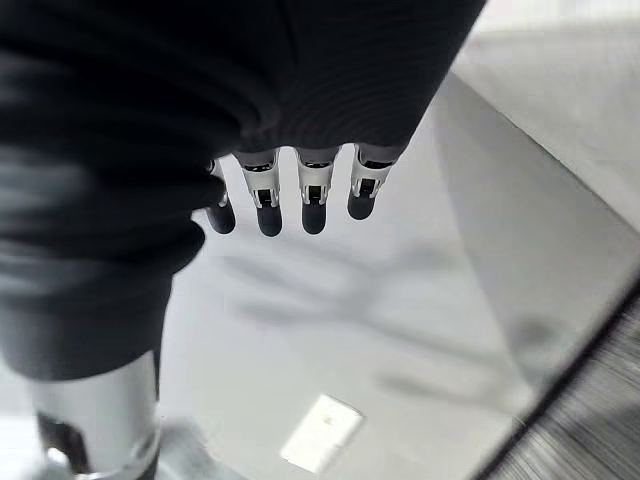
From the viewpoint of this shot, is point [220, 297] under 1000 millimetres away?
=> yes
Estimate the camera's range to point [152, 405]. In millimeters, please.
=> roughly 98 millimetres
At what distance from the camera does point [23, 225] appear, in millimeters?
=> roughly 46 millimetres
Any idea how far point [152, 405] is from point [177, 269], in millimeters?
=> roughly 59 millimetres
What's the camera's distance to point [298, 271], in millimeters?
=> roughly 501 millimetres
